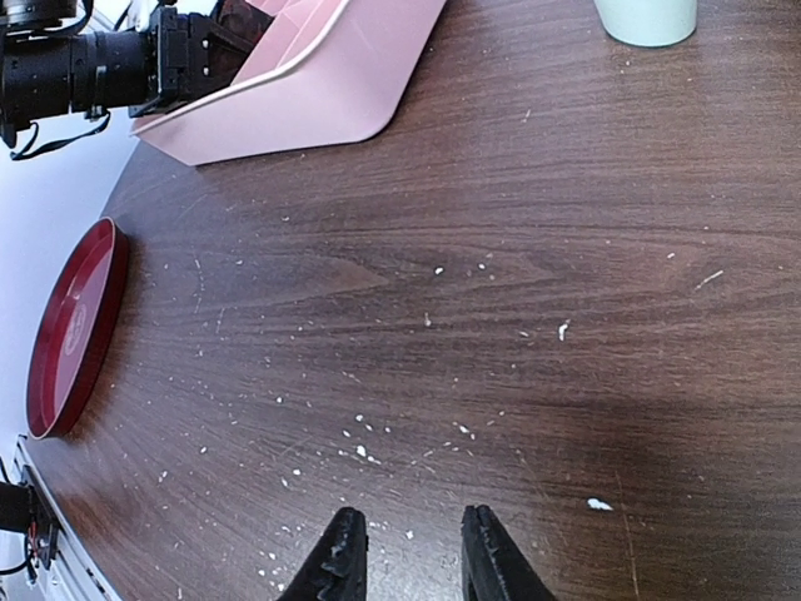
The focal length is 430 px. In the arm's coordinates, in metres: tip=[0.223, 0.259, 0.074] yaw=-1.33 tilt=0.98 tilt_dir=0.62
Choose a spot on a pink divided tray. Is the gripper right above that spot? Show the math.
Pink divided tray: at (323, 80)
Spot straight below the gripper: (498, 512)
Gap right in the picture ~ -0.054 m
Gap up in the picture ~ 0.213 m
Picture right, in the arm's axes = (cos(yaw), sin(yaw)) = (cos(-1.33), sin(-1.33)) = (0.238, -0.971)
Picture up, in the arm's axes = (-sin(yaw), cos(yaw)) = (0.971, 0.238)
Move = gap right * picture right + gap up * picture up = -0.054 * (0.238, -0.971) + 0.213 * (0.971, 0.238) = (0.194, 0.103) m
New position = tip + move = (0.223, 0.259) + (0.194, 0.103) = (0.417, 0.362) m
Distance to move = sqrt(0.194**2 + 0.103**2) = 0.220 m
Lined up (within 0.02 m)? 0.220 >= 0.02, so no
